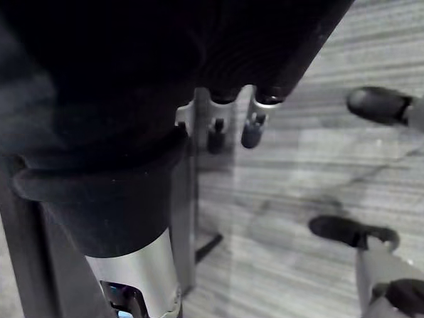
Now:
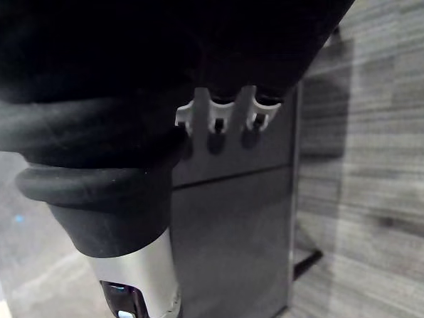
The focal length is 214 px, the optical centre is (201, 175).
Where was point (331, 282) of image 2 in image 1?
[230, 260]
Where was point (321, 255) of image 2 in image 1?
[222, 237]
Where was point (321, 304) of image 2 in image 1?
[224, 282]
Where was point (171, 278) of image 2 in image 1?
on the gripper
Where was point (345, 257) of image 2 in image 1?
[239, 237]
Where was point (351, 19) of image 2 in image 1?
hidden
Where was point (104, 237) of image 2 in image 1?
on the gripper
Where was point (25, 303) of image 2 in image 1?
out of view
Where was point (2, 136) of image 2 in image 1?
on the gripper
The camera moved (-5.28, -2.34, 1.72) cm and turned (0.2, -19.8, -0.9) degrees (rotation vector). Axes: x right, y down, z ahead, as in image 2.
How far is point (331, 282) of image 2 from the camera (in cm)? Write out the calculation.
Match in image 1: (230, 260)
Lens distortion: small
Without the rotation = (230, 260) rotated by (-0.2, 19.8, 0.9) degrees = (311, 272)
Shift in x = 311 - 331 = -20 px
Pixels from centre = 311 - 201 = 110 px
Depth = (focal length · move right - pixels from centre · move ahead) / shift = (214 · (-5.28) - 110 · 1.72) / (-20) = (-1129.92 - 189.2) / (-20) = -1319.12 / (-20) = 66.0 cm
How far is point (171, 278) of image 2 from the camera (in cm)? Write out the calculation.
Match in image 1: it moves with the camera, so can't triangulate
Estimated depth ≈ 8.6 cm
